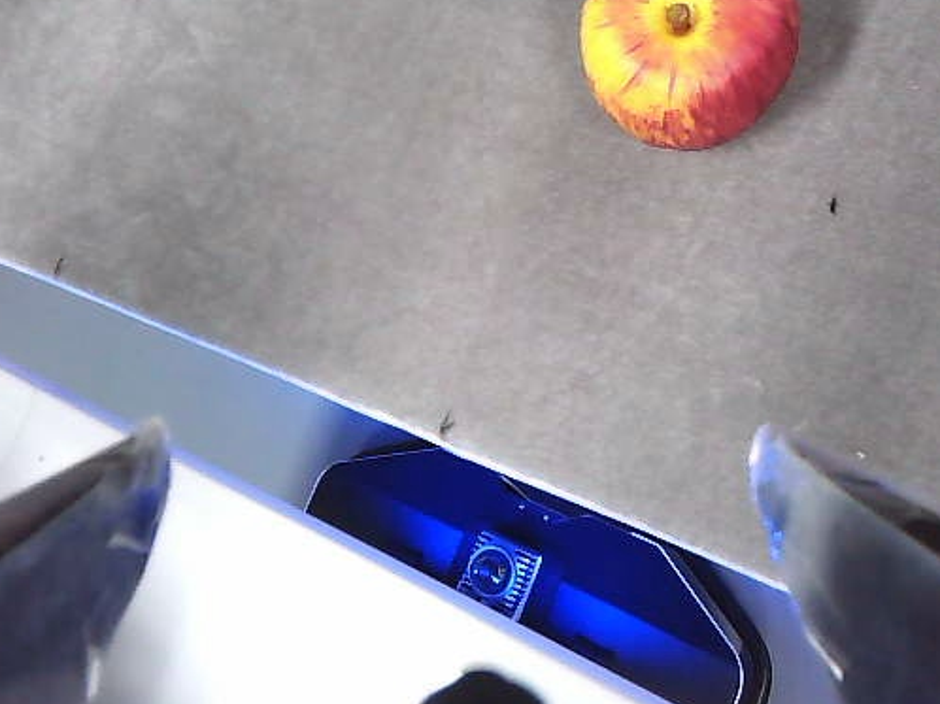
the apple at pixel (689, 25) offset from gripper (L/R): 7.1 centimetres right
gripper advance to level with the apple at pixel (689, 25): 16.6 centimetres
